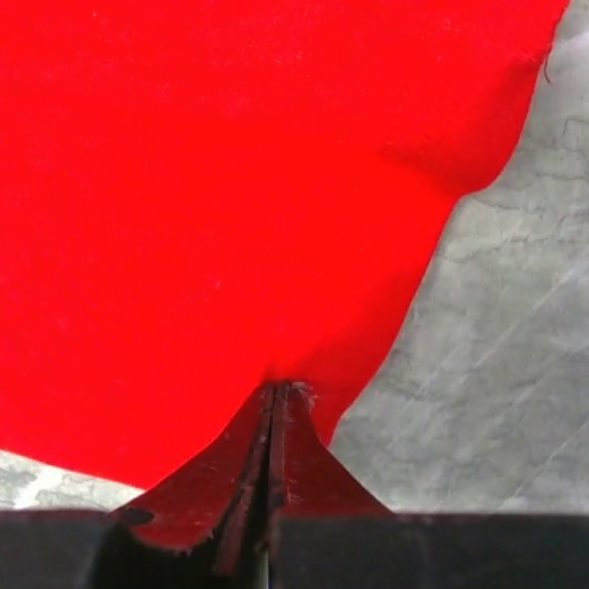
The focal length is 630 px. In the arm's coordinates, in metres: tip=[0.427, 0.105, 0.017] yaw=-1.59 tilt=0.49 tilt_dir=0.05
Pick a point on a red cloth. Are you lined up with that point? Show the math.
Red cloth: pixel (98, 186)
Spot straight below the gripper: (276, 397)
Gap right in the image ≈ -0.037 m
Gap up in the image ≈ 0.050 m
Image right, in the arm's axes = (cos(yaw), sin(yaw)) = (cos(-1.59), sin(-1.59)) = (-0.019, -1.000)
Image up, in the arm's axes = (-sin(yaw), cos(yaw)) = (1.000, -0.019)
Move = gap right * image right + gap up * image up = -0.037 * (-0.019, -1.000) + 0.050 * (1.000, -0.019) = (0.051, 0.036) m
Goal = tip + move = (0.427, 0.105) + (0.051, 0.036) = (0.478, 0.141) m
Length of the move = sqrt(0.051^2 + 0.036^2) = 0.062 m
Lined up (within 0.02 m)? 0.062 >= 0.02, so no
